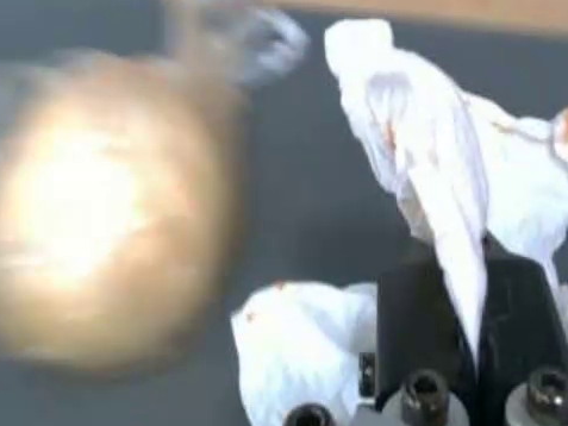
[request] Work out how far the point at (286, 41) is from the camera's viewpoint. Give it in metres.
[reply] 0.234 m
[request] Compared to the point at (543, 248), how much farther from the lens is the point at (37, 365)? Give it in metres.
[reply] 0.039 m
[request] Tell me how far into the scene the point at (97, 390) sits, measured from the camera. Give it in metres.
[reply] 0.172 m
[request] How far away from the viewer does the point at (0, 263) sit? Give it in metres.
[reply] 0.150 m
